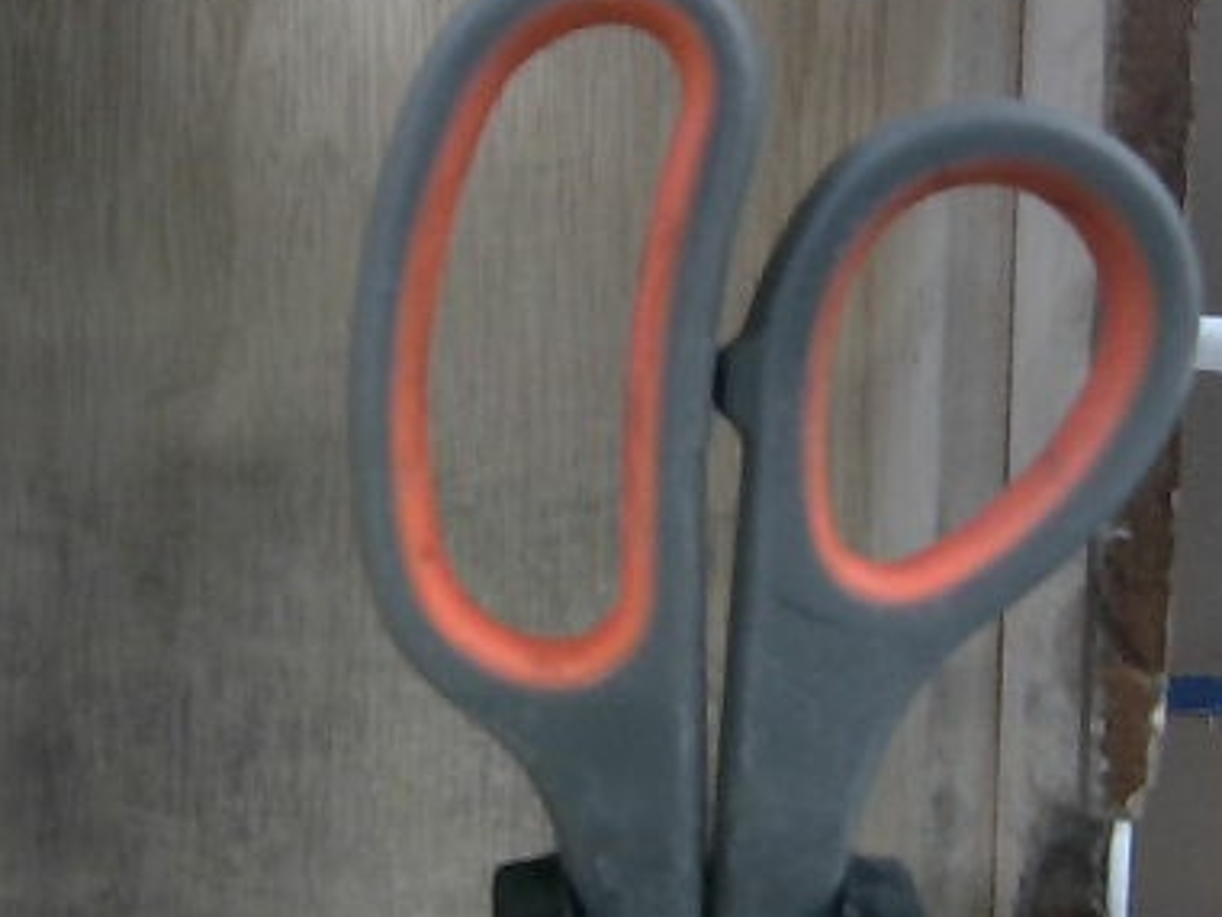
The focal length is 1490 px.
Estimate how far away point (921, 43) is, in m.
0.21
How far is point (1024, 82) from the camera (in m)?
0.20
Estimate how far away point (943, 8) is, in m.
0.20
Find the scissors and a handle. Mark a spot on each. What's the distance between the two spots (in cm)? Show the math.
Scissors: pixel (699, 912), depth: about 14.8 cm
Handle: pixel (599, 706), depth: about 14.5 cm
Offset in the image plane: about 2.3 cm
Depth offset = 14.8 - 14.5 = 0.3 cm
Distance = sqrt(offset in the image plane^2 + depth offset^2) = sqrt(2.3^2 + 0.3^2) = 2.3 cm
